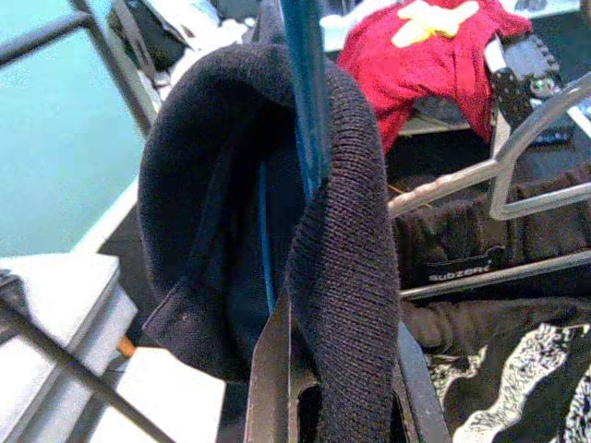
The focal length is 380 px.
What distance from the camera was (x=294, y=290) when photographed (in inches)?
2.46

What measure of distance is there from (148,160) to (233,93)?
1.35 inches

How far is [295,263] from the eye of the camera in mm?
61

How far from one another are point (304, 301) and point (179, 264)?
0.258ft

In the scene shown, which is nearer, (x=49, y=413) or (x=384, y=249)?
(x=384, y=249)

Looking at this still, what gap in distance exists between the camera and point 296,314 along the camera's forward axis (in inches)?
2.50

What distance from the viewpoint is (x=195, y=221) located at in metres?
0.123

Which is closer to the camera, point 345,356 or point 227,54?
point 345,356

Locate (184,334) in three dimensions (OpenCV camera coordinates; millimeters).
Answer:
(-38, 40, 127)

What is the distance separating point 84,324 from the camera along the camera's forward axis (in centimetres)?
81.9

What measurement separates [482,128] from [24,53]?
3.587 feet

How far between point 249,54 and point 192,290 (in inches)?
3.27

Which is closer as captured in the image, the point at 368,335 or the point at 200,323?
the point at 368,335

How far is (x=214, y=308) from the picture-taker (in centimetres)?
12.9

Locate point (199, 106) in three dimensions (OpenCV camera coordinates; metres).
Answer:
(-0.023, -0.026, 0.090)

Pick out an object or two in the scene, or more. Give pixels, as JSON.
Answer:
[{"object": "blue hanger", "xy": [303, 87]}]

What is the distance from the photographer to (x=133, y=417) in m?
0.490

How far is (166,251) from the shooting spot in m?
0.124
